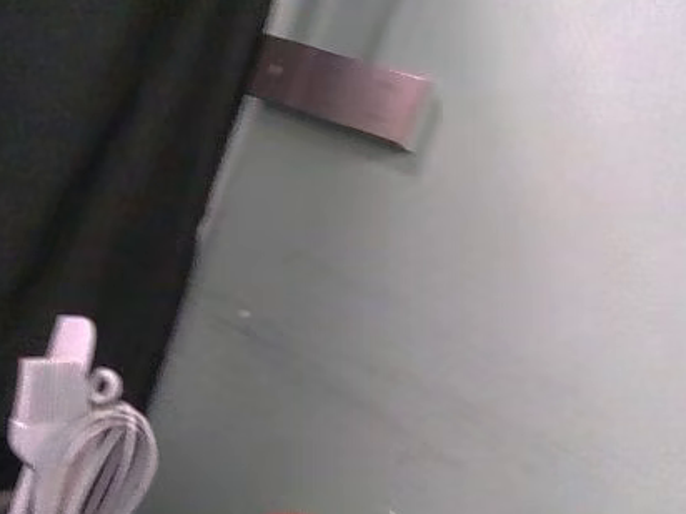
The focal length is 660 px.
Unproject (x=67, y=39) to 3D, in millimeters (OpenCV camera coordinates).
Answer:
(-328, -259, 829)

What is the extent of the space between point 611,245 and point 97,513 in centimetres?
60.6

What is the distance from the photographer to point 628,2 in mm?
755

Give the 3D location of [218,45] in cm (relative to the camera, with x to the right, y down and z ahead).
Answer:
(-16.8, -28.8, 93.6)

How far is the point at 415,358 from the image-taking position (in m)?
0.83

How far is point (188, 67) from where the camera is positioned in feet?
3.05

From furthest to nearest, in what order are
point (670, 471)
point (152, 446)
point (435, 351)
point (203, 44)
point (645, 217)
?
point (203, 44) → point (435, 351) → point (645, 217) → point (670, 471) → point (152, 446)

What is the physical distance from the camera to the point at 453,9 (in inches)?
33.92

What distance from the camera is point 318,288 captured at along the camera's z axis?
2.974 ft

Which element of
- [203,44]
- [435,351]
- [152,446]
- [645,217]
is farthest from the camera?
[203,44]

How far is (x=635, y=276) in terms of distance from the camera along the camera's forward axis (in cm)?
71.3

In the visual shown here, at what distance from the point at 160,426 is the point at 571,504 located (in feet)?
2.04

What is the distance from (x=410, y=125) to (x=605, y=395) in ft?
1.31

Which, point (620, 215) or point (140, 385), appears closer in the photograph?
point (620, 215)

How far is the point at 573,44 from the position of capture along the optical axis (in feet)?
2.56

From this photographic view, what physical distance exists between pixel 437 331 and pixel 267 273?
0.894ft

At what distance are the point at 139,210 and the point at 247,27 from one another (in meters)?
0.29

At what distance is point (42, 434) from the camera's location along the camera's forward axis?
0.32 m

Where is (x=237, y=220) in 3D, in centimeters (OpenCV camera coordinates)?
(-15.4, -5.2, 99.0)

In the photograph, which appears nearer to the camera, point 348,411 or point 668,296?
point 668,296

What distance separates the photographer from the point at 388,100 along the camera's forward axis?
84.5 centimetres

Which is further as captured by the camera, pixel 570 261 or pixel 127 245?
pixel 127 245

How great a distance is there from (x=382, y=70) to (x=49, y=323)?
0.57 metres
